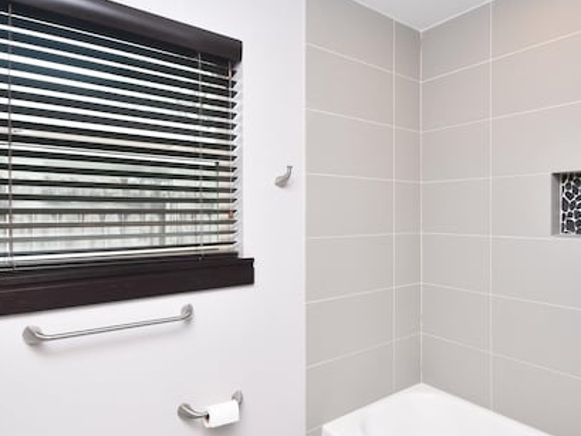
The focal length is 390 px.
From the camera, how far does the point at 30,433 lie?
127 cm

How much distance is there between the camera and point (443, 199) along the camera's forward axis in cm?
199

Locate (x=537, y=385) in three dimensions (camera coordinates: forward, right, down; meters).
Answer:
(1.61, 1.09, 0.74)

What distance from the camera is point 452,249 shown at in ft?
6.42

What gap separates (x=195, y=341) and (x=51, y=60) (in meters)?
1.01

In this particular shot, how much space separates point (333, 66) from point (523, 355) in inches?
62.4

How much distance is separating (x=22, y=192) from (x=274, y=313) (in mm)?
932

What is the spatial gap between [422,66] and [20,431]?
224cm

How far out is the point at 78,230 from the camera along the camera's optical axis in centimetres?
137

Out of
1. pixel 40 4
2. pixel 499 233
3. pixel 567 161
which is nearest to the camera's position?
pixel 40 4

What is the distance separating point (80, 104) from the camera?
1.34 metres

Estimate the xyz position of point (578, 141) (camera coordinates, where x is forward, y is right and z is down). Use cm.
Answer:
(143, 117, -31)

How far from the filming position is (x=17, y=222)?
127 cm

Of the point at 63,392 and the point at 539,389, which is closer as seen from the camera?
the point at 63,392

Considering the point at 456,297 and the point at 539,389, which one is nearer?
the point at 539,389

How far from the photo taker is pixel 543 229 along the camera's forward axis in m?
1.56

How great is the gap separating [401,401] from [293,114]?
1524 mm

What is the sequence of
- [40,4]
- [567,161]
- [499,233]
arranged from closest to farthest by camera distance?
1. [40,4]
2. [567,161]
3. [499,233]

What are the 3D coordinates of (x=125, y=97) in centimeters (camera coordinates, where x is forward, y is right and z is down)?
(141, -53, -40)

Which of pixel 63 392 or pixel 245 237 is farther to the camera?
pixel 245 237

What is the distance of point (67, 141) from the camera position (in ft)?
4.37

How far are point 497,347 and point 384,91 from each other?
1382 millimetres

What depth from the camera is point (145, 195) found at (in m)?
1.46
